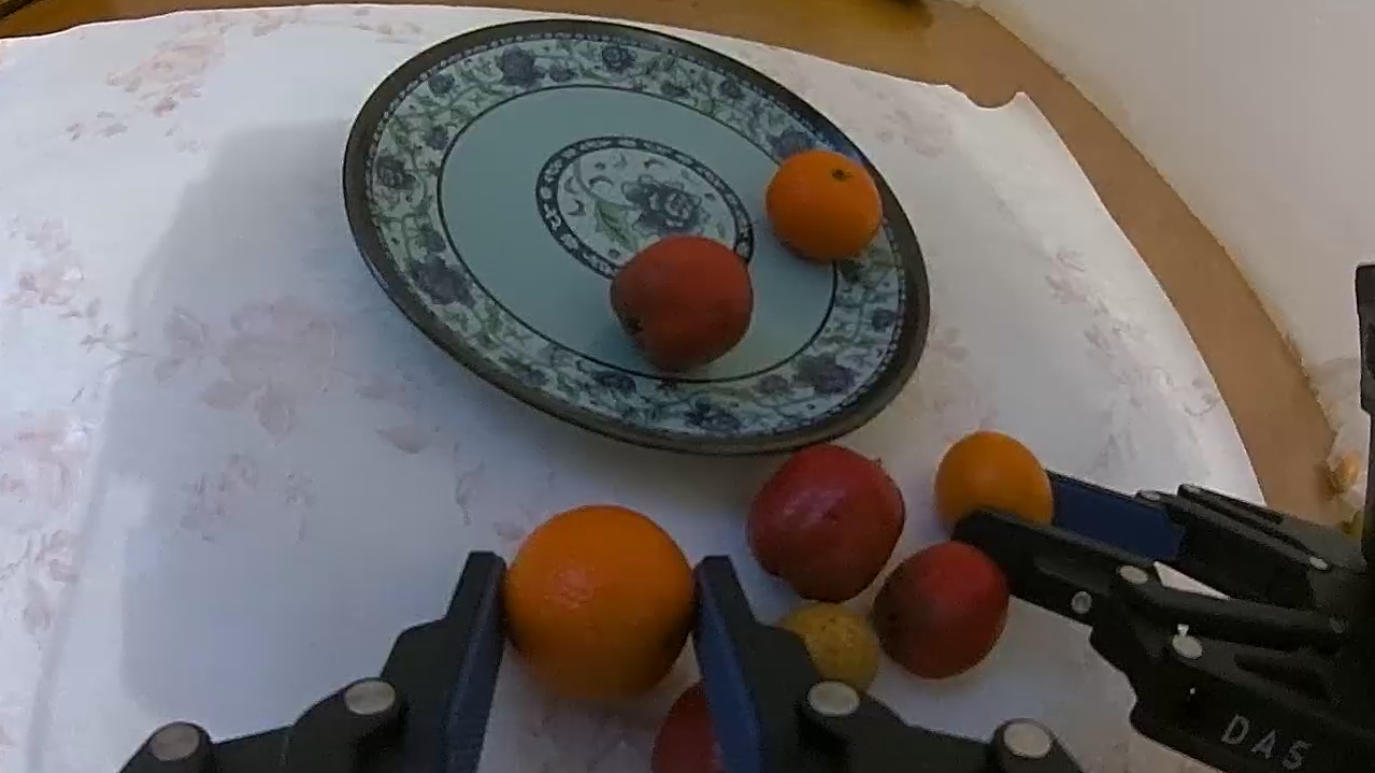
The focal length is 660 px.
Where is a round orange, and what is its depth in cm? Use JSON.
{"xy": [597, 584], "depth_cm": 10.4}
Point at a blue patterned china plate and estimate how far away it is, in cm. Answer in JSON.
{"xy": [406, 272], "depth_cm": 14.6}
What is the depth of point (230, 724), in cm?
10.2
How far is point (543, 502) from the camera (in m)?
0.141
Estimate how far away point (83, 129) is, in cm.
16.9
